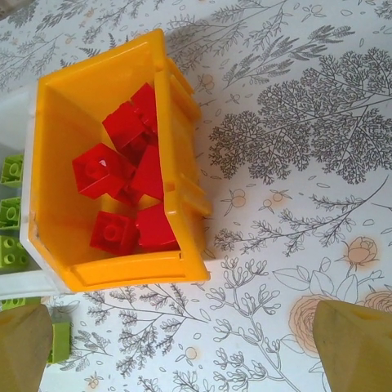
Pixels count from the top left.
Prompt: The orange bin at (79, 105): how far in front of the fingers, along the direction the hand points (cm)? Return JSON.
Response: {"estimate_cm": 23.0}

Prompt: Is the orange bin at (79, 105) left or right of the gripper, and by how much (cm)? Return JSON. Count right as positive.
Response: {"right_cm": -9.0}

Prompt: In the wrist camera, up or down from the end effector centerline, how far is the orange bin at (79, 105) (cm)? Return JSON. Use signs: + is down.
Response: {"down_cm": -2.3}

